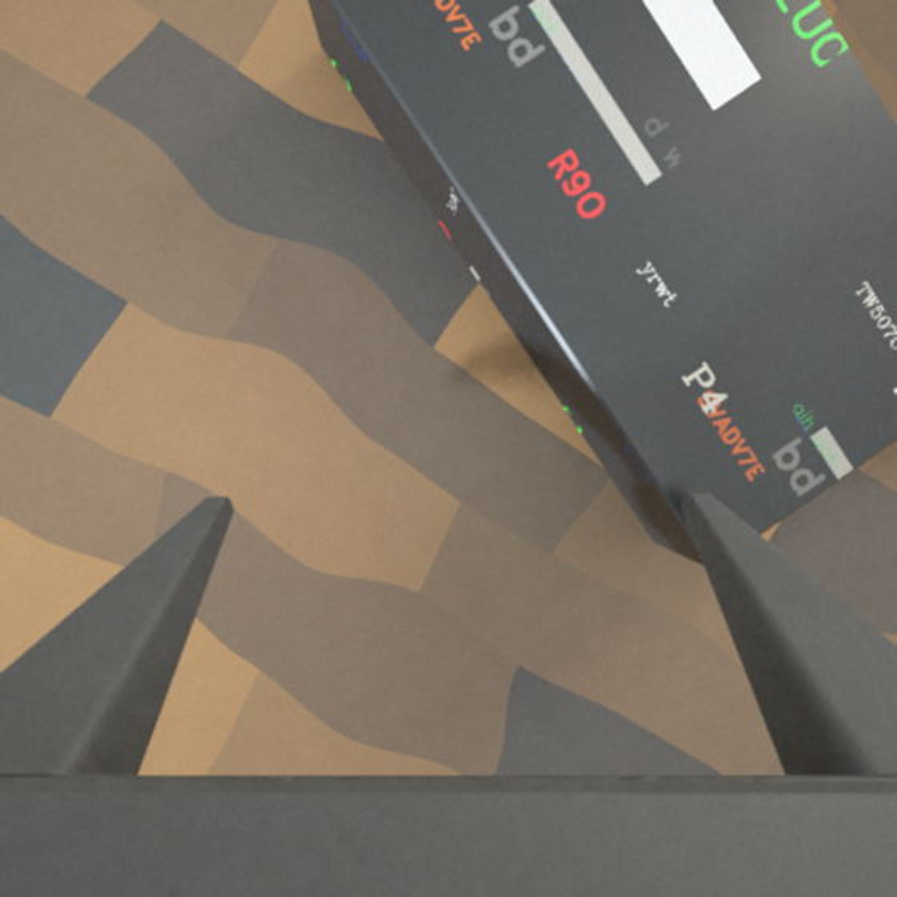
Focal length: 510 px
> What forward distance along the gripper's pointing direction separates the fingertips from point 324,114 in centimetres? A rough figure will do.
9 centimeters
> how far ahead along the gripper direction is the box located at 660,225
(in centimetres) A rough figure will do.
4 centimeters
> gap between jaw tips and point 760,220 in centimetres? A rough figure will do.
9 centimeters
